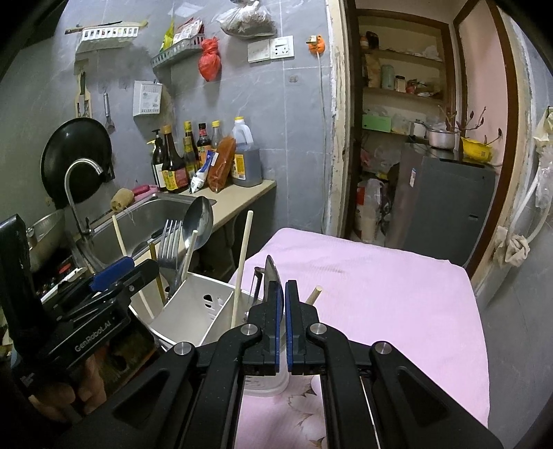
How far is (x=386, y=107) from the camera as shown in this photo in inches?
56.71

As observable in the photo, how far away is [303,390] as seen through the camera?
20.2 centimetres

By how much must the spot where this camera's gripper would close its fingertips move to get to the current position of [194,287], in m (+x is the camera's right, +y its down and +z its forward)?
(-0.090, 0.021, 0.080)

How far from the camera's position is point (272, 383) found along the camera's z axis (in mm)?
182

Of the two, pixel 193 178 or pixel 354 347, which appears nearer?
pixel 354 347

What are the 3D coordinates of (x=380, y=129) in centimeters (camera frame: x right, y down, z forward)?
(83.1, -83.8, 142.9)

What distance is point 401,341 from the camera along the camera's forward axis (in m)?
0.24

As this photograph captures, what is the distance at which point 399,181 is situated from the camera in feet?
4.04

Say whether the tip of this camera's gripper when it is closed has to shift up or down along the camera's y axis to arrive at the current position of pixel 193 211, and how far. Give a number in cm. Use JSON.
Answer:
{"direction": "up", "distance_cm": 5.9}

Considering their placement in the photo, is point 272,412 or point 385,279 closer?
point 272,412

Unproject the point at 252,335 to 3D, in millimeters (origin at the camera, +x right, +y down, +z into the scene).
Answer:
(-10, 39, 74)

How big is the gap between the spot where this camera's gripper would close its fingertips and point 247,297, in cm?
6.4

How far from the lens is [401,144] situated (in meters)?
1.49

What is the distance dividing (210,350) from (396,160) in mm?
1945

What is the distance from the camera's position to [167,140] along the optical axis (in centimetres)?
65.3

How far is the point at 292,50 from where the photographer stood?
49.6 centimetres

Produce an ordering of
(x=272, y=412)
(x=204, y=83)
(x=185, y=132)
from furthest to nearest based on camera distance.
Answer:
(x=185, y=132)
(x=204, y=83)
(x=272, y=412)

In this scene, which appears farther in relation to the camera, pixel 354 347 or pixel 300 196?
pixel 300 196

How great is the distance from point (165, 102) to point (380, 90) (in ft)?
5.49

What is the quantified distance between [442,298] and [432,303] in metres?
0.03

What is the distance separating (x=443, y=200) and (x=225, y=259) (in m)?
1.10

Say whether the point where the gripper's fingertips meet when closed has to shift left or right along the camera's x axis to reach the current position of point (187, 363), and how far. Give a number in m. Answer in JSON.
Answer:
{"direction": "left", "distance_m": 0.032}

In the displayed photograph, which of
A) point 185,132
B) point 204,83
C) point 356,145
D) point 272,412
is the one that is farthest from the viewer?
point 356,145

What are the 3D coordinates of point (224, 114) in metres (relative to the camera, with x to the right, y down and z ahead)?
(-0.212, -0.469, 0.726)

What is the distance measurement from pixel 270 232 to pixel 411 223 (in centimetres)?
72.8

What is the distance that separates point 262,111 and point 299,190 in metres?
0.32

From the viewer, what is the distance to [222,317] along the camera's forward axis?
176 mm
